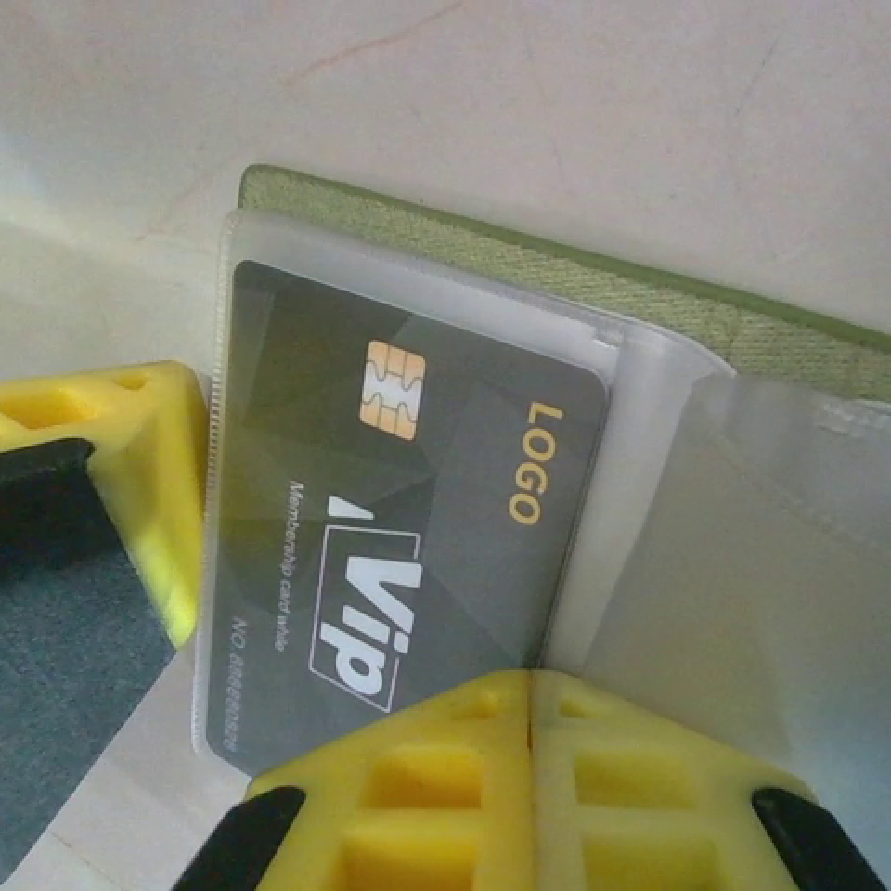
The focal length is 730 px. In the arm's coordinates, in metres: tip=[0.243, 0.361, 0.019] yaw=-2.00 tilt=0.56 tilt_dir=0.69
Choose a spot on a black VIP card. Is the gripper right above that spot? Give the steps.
Black VIP card: at (407, 453)
Going straight down, the gripper lands at: (548, 685)
Offset right in the picture ≈ -0.019 m
Offset up in the picture ≈ 0.031 m
Picture right, in the arm's axes = (cos(yaw), sin(yaw)) = (cos(-2.00), sin(-2.00)) = (-0.416, -0.909)
Picture up, in the arm's axes = (-sin(yaw), cos(yaw)) = (0.909, -0.416)
Move = offset right × picture right + offset up × picture up = -0.019 × (-0.416, -0.909) + 0.031 × (0.909, -0.416) = (0.036, 0.004) m
Goal = tip + move = (0.243, 0.361) + (0.036, 0.004) = (0.279, 0.365) m
Distance to move = √(0.036² + 0.004²) = 0.036 m
Lined up (within 0.02 m)? 0.036 ≥ 0.02, so no
